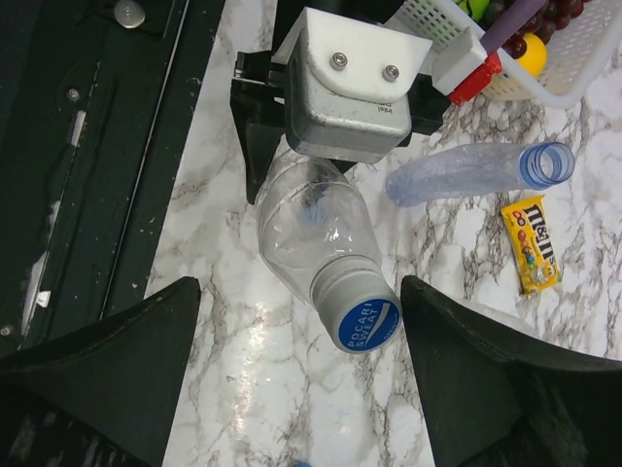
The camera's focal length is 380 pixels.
How wide do my fingers need to spread to hold the slim blue-tinted bottle near 466,173 (cm)? Use a full sentence.
A gripper closing on the slim blue-tinted bottle near 466,173 needs an opening of about 4.5 centimetres.
The slim blue-tinted bottle near 466,173 and the colourless bottle near 311,230: which one is nearer to the camera? Use a full sentence.
Measured from the camera, the closer of the slim blue-tinted bottle near 466,173 and the colourless bottle near 311,230 is the colourless bottle.
What's the as-the-crow-flies distance from the blue cap near 362,321 to the colourless bottle near 311,230 (cm)? Use a full sentence.
From the blue cap to the colourless bottle near 311,230 it is 5.2 centimetres.
